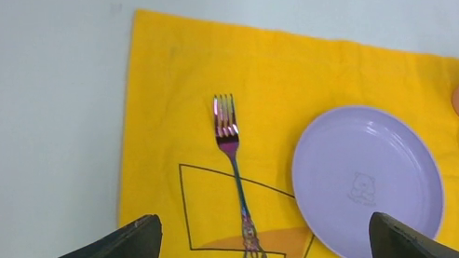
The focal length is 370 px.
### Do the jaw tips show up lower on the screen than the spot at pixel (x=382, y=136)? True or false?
true

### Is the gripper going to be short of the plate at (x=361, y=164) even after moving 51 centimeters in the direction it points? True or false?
false

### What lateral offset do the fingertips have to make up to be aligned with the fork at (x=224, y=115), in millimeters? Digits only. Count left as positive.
46

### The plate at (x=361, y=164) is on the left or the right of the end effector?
right

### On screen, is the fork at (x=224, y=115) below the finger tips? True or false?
false

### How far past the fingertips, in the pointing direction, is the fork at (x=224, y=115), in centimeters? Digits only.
24.6

